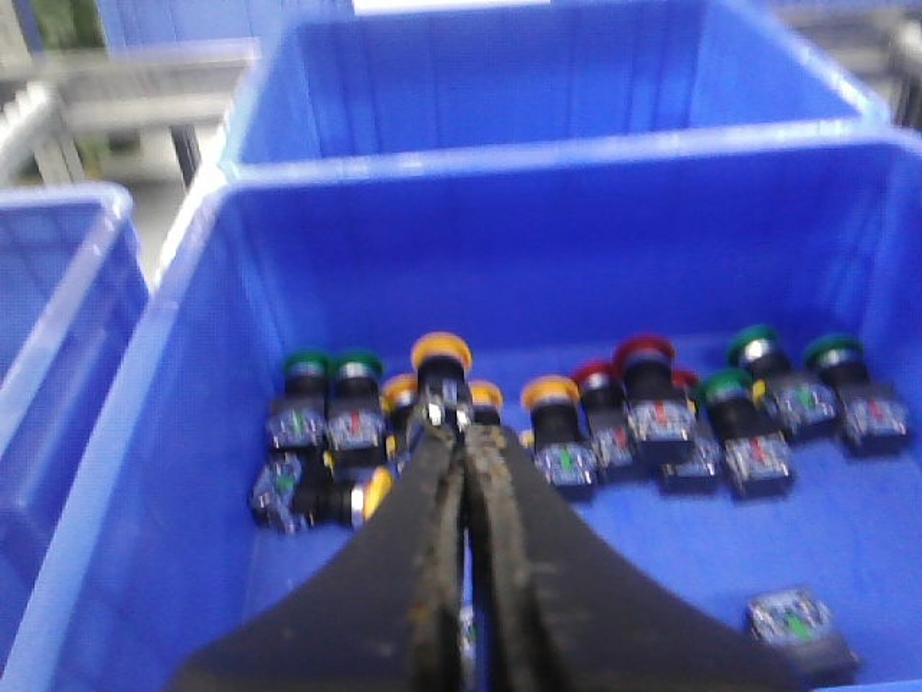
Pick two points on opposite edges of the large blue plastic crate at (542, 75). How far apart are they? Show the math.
True size ≈ 43.4 cm
Opposite edges: (237, 99), (817, 50)
Apparent size = sqrt((817 - 237)^2 + (99 - 50)^2) = 582 px
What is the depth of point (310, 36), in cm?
68.3
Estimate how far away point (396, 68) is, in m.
0.711
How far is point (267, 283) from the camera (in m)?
0.455
